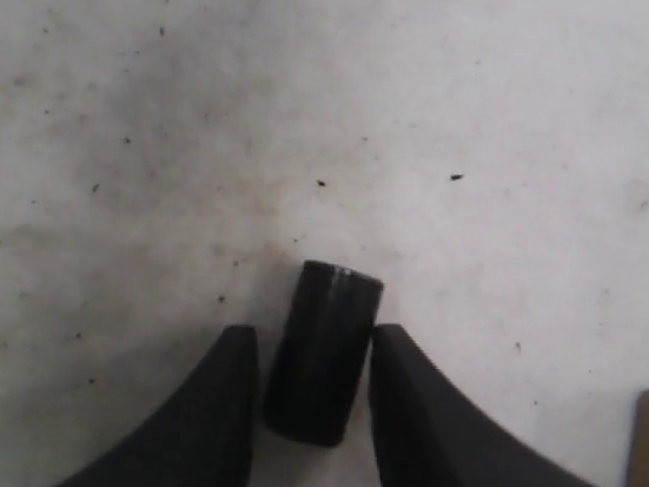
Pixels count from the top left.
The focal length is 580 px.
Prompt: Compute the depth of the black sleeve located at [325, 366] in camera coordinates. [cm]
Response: Looks like 11.1 cm.

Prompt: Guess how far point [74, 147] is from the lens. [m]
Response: Its depth is about 0.115 m.

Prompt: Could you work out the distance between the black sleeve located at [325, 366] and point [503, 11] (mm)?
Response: I'd say 98 mm.

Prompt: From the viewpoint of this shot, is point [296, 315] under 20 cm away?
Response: yes

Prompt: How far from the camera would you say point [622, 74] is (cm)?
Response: I'd estimate 15.2 cm.

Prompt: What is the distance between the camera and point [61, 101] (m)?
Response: It's 0.115 m away.

